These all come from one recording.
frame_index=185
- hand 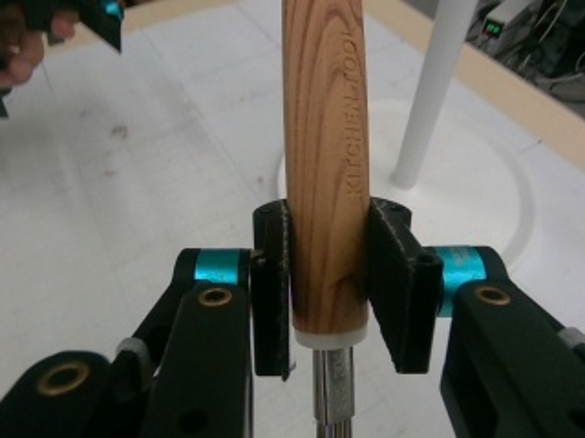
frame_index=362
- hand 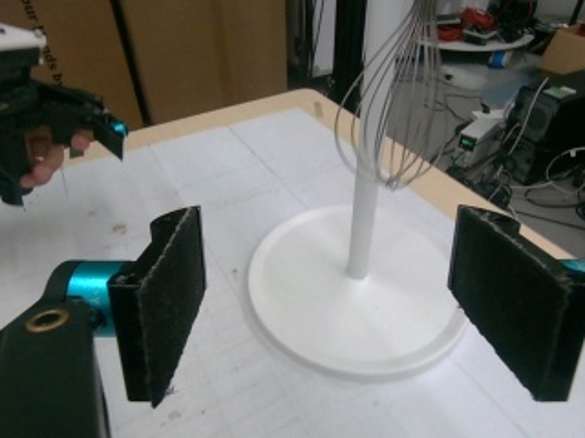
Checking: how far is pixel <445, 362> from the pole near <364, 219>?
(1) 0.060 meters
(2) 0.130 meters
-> 2
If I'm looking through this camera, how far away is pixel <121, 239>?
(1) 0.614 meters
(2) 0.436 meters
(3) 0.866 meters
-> 2
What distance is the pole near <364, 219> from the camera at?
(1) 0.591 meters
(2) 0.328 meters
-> 2
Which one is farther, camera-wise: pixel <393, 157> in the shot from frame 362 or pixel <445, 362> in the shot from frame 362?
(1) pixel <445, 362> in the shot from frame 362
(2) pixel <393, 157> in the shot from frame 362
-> 2
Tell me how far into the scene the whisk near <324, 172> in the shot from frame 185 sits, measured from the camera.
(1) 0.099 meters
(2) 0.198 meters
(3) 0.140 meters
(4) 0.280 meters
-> 1
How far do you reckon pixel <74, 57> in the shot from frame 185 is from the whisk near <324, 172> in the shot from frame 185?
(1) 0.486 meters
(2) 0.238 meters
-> 1
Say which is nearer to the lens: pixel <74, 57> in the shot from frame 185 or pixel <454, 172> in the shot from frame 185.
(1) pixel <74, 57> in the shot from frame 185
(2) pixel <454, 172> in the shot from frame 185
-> 2
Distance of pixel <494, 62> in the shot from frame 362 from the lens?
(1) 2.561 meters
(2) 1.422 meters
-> 1
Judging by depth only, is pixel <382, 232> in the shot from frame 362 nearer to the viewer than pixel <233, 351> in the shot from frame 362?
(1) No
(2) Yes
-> 1
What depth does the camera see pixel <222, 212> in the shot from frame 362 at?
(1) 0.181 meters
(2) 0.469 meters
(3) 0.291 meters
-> 2
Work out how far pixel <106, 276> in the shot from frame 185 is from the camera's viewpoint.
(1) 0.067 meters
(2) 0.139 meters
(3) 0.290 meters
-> 3
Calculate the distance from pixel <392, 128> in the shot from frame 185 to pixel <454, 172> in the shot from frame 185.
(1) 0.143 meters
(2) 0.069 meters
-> 2
